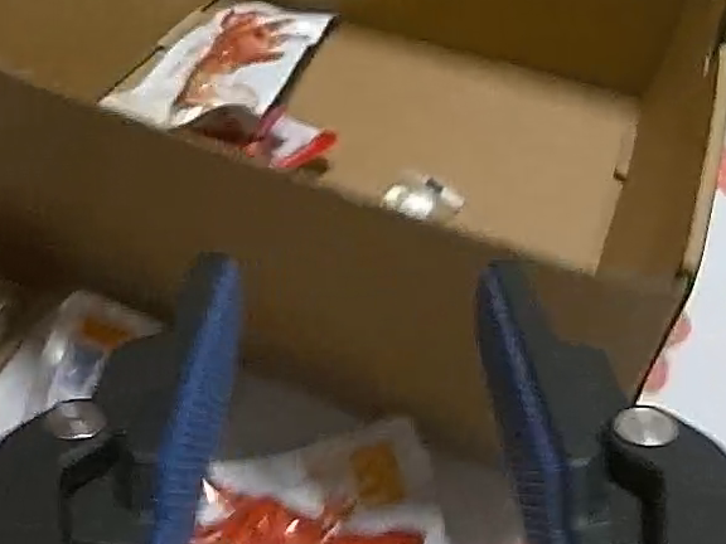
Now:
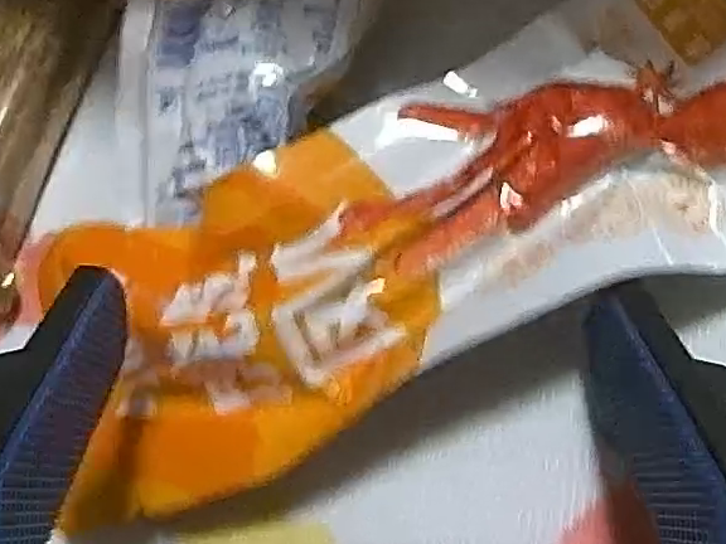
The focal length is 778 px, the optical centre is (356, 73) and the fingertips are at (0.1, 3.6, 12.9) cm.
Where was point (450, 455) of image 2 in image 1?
out of view
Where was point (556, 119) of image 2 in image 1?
[265, 519]
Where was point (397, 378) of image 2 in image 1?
out of view
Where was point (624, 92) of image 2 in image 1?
[309, 519]
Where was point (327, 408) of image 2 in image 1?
out of view
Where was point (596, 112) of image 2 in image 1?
[289, 523]
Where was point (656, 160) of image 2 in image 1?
out of view
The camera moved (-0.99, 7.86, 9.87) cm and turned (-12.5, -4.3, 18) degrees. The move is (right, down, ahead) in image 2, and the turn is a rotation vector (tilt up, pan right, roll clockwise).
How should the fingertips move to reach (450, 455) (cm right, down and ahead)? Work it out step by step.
Same point in image 1: out of view, so can't triangulate
Depth ≈ 11.8 cm
Right of the camera ≈ 1.6 cm
Down from the camera ≈ 6.4 cm
From the fingertips = (right, down, depth) - fingertips = (1.6, 6.4, 11.8) - (0.1, 3.6, 12.9) = (1.5, 2.8, -1.1) cm
Would the fingertips close on that exact spot? no
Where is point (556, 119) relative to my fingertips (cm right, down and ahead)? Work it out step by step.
Same point in image 1: (265, 519)
Lens distortion: too large to triangulate
Depth ≈ 13.1 cm
Right of the camera = (x - centre x) * depth / focal length = (556 - 356) * 13.1 / 778 = 3.4 cm
Down from the camera = (y - centre y) * depth / focal length = (119 - 73) * 13.1 / 778 = 0.8 cm
From the fingertips = (right, down, depth) - fingertips = (3.4, 0.8, 13.1) - (0.1, 3.6, 12.9) = (3.3, -2.8, 0.2) cm
Would the fingertips close on that exact spot? no
